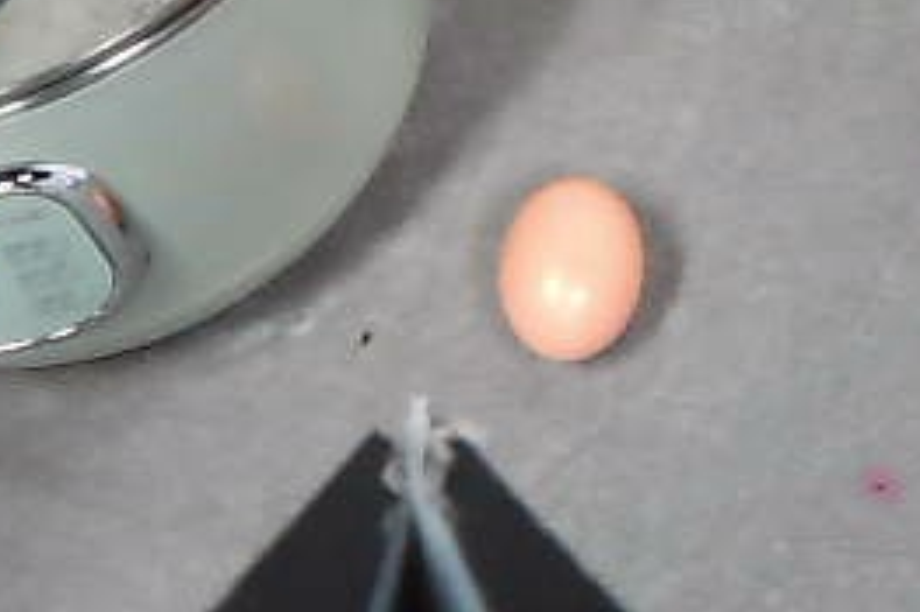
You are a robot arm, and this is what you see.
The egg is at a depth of 17.7 in.
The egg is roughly 1.6 in across.
